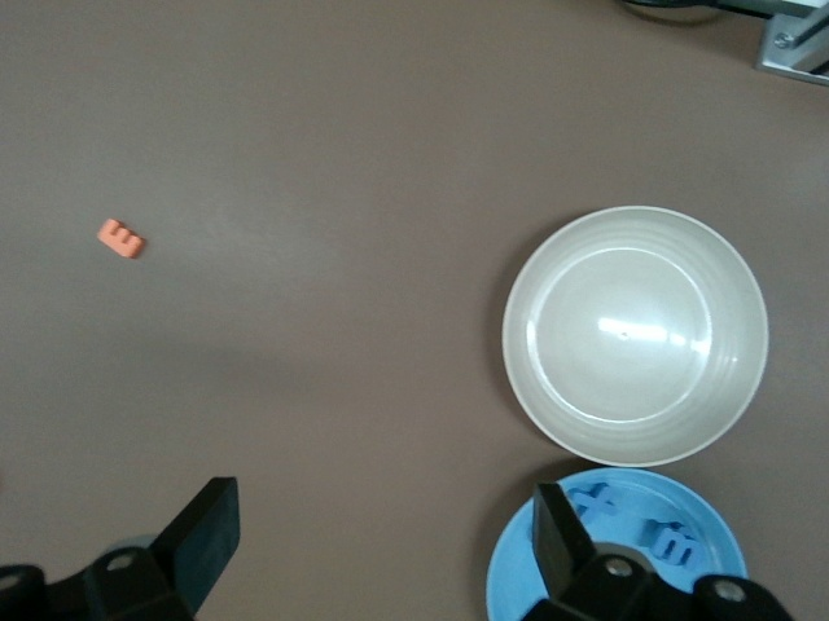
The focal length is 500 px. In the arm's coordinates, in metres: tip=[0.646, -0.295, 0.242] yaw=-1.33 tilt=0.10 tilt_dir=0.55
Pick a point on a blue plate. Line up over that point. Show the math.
Blue plate: pixel (640, 510)
Where the gripper would land: (415, 394)
Error right in the picture ≈ 0.178 m
Error up in the picture ≈ -0.095 m
Picture right, in the arm's axes = (cos(yaw), sin(yaw)) = (cos(-1.33), sin(-1.33)) = (0.238, -0.971)
Picture up, in the arm's axes = (-sin(yaw), cos(yaw)) = (0.971, 0.238)
Move = error right × picture right + error up × picture up = 0.178 × (0.238, -0.971) + (-0.095) × (0.971, 0.238) = (-0.050, -0.195) m
Goal = tip + move = (0.646, -0.295) + (-0.050, -0.195) = (0.596, -0.490) m
Length of the move = √((-0.050)² + (-0.195)²) = 0.201 m
Lined up before moving (within 0.02 m)? 0.201 ≥ 0.02, so no
